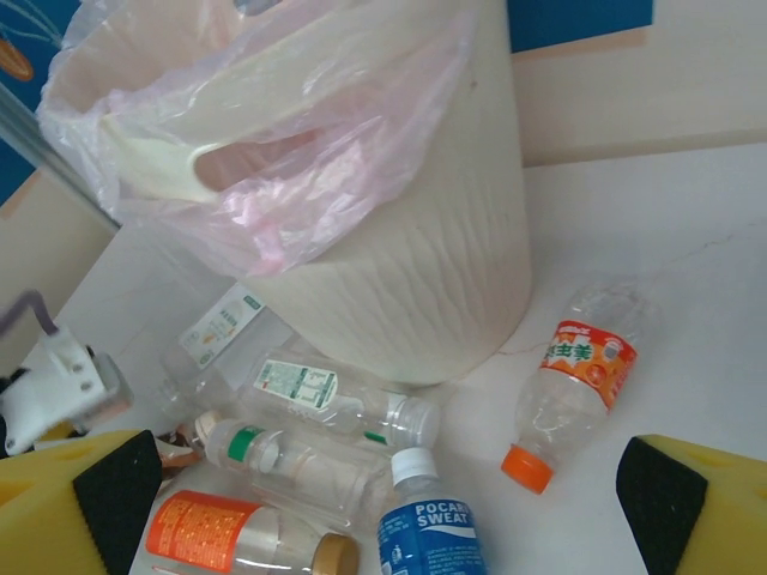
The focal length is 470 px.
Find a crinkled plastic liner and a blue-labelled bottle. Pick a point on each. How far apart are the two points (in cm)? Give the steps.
Crinkled plastic liner: pixel (257, 132), depth: about 18.5 cm
Blue-labelled bottle: pixel (427, 536), depth: about 27.2 cm
Gap across the image: about 21.9 cm
Depth gap = 27.2 - 18.5 = 8.7 cm
Total distance = sqrt(gap across the image^2 + depth gap^2) = sqrt(21.9^2 + 8.7^2) = 23.6 cm
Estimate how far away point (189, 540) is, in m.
0.325
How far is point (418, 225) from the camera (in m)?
0.252
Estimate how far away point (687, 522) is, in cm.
7.4
